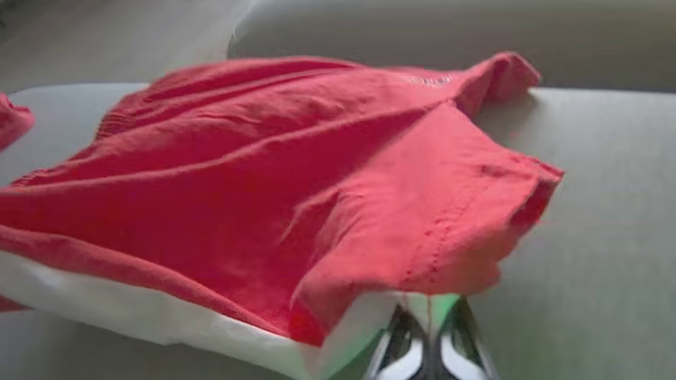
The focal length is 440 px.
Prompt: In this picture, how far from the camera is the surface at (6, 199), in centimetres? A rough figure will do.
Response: About 22 centimetres

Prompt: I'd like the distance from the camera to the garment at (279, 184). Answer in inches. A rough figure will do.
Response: About 9 inches

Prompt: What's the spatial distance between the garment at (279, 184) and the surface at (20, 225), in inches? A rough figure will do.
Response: About 4 inches

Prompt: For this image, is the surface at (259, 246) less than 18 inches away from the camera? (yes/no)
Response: Yes

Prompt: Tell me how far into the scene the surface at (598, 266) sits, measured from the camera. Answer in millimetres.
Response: About 173 millimetres

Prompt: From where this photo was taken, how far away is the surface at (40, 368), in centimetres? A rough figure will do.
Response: About 23 centimetres

